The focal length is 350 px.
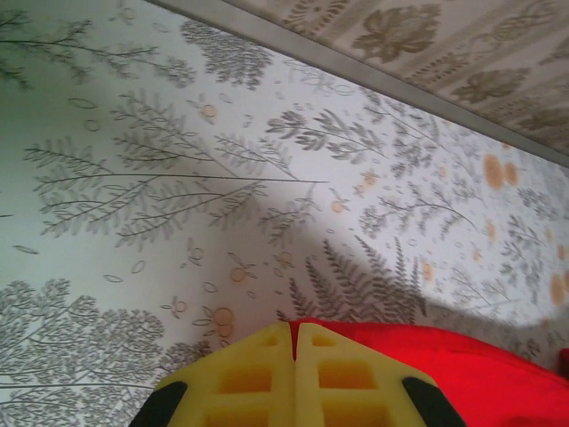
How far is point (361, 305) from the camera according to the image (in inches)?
9.68

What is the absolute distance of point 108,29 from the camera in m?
0.18

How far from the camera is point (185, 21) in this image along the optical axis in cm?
20.1

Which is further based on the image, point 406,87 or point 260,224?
point 406,87

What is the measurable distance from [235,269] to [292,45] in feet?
0.55

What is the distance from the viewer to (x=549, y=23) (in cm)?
26.4

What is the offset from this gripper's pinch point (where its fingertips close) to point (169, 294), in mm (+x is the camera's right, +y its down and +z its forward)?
(-62, 7, 83)

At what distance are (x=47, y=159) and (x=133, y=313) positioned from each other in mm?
81

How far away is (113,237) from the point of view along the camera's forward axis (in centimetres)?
16.6

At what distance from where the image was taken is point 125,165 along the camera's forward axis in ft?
0.57

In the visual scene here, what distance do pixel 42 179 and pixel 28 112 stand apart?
0.03 metres

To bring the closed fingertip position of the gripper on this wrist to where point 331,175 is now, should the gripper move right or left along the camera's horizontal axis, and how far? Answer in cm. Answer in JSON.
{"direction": "right", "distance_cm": 2.9}

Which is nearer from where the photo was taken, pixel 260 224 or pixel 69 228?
pixel 69 228

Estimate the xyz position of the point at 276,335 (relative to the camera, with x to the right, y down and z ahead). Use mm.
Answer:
(-3, 29, 84)

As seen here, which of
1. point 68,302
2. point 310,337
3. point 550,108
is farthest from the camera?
point 550,108

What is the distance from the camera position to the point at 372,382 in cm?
6.6

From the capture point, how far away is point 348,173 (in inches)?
10.10

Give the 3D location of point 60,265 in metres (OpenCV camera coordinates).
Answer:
(-0.101, 0.023, 0.153)

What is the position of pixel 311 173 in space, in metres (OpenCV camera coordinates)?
(0.016, -0.027, 0.237)

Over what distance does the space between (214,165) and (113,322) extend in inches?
3.80

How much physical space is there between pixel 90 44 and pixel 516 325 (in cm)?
43.4

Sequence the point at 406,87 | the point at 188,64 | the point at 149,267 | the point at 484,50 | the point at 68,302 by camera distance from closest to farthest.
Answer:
the point at 68,302, the point at 149,267, the point at 188,64, the point at 484,50, the point at 406,87

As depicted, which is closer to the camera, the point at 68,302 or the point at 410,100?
the point at 68,302

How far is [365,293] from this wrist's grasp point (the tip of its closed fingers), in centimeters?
16.7

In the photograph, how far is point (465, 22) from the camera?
26.3cm

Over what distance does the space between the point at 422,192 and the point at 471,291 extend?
0.11 m

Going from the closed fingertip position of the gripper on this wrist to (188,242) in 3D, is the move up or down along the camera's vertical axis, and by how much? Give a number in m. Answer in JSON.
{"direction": "up", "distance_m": 0.019}
